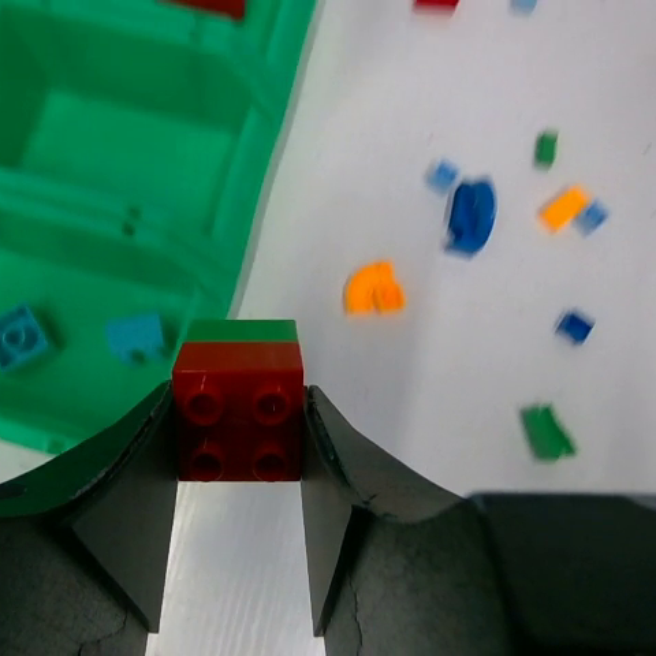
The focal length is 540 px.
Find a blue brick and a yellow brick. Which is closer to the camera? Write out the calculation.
Blue brick: at (15, 340), depth ≈ 31.8 cm
Yellow brick: at (562, 211), depth ≈ 36.5 cm
Comparison: 31.8 < 36.5
Closer to the camera: blue brick
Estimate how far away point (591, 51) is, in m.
0.402
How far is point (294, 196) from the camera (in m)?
0.366
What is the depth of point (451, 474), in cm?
32.9
